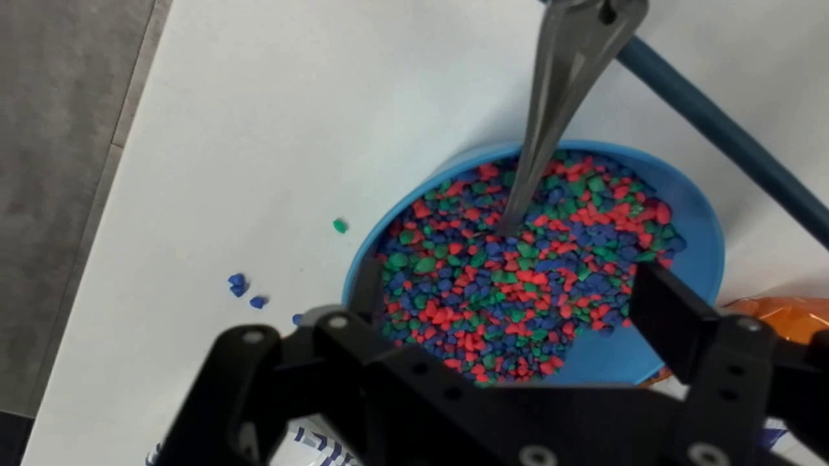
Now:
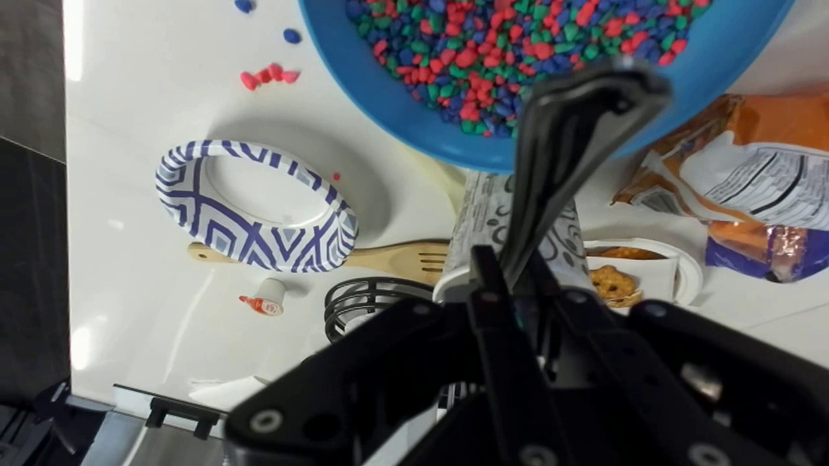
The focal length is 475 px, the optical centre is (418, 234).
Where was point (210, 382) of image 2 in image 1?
out of view
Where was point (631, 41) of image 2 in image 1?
[598, 310]
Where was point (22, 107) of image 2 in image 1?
out of view
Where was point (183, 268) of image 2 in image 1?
out of view
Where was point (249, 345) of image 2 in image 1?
out of view
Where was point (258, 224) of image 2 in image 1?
out of view
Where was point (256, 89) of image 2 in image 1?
hidden
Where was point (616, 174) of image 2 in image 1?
hidden
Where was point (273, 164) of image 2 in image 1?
hidden
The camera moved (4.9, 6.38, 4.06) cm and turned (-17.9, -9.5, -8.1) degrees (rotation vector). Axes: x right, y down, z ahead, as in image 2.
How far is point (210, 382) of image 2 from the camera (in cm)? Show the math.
Same point in image 1: out of view, so can't triangulate
Depth ≈ 84.3 cm
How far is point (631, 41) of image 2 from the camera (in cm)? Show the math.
Same point in image 1: (598, 310)
Lens distortion: small
Without the rotation = (598, 310) rotated by (17.9, 9.5, 8.1) degrees = (690, 193)
Disparity in y = 193 - 41 = 152 px
Pixels from centre = 193 - 234 = -41 px
Depth = (focal length * move down - pixels from centre * move ahead) / disparity = (475 * 6.38 - (-41) * 4.06) / 152 = (3030.5 - (-166.46)) / 152 = 3196.96 / 152 = 21.0 cm
